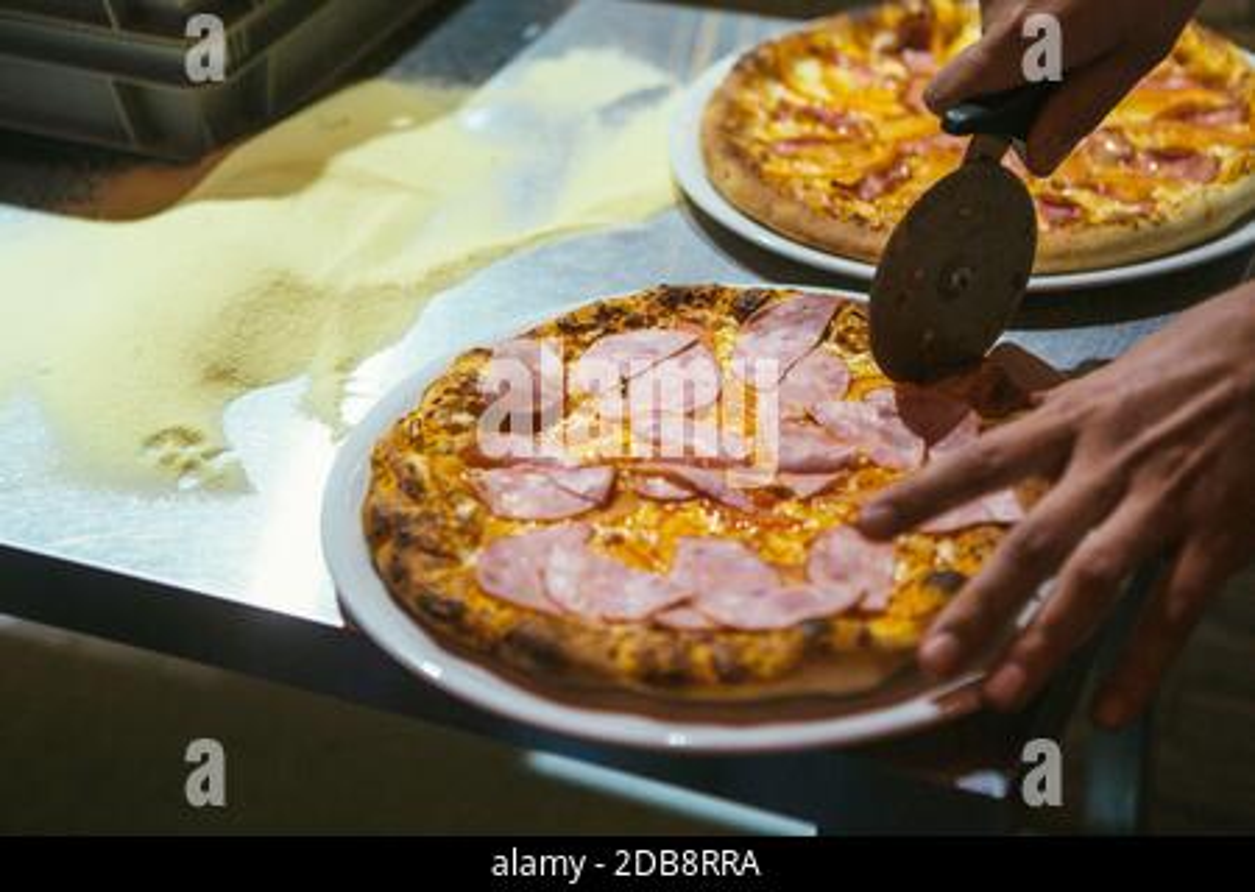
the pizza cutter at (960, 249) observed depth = 1.01 metres.
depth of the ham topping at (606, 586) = 0.90 metres.
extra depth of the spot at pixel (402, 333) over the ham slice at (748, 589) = 0.26 metres.
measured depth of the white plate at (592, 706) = 0.87 metres.
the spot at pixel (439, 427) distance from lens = 1.00 metres.
